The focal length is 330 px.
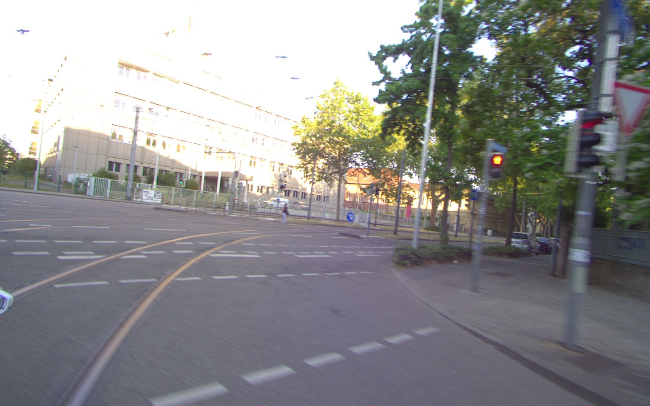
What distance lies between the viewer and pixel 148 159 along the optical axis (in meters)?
53.1

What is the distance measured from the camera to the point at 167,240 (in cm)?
1087

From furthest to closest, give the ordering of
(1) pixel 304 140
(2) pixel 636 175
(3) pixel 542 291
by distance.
(1) pixel 304 140 → (3) pixel 542 291 → (2) pixel 636 175

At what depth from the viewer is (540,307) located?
23.4 ft

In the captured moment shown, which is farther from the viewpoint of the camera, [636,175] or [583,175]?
[636,175]

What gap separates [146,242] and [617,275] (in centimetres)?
1398

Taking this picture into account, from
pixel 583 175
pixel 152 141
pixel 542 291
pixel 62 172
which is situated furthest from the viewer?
pixel 152 141

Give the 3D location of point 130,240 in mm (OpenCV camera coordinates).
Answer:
(-5823, 798, 9919)

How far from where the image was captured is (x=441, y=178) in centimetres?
1448

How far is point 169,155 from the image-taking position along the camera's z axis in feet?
181

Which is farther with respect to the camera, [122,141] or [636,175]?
[122,141]

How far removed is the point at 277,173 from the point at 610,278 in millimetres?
64409

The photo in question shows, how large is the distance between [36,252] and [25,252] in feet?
0.55

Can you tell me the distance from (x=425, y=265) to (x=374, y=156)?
81.4 ft

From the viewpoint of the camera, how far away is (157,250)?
877 centimetres

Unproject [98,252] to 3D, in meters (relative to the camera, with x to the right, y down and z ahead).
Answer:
(-5.14, 0.89, 7.54)

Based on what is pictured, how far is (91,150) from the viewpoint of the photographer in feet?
157

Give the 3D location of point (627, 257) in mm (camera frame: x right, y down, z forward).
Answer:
(8680, 1262, 9630)

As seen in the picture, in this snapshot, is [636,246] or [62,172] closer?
[636,246]

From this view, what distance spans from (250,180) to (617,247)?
1967 inches

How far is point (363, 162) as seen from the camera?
39237 millimetres

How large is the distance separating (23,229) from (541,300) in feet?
45.7

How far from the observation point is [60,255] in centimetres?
682
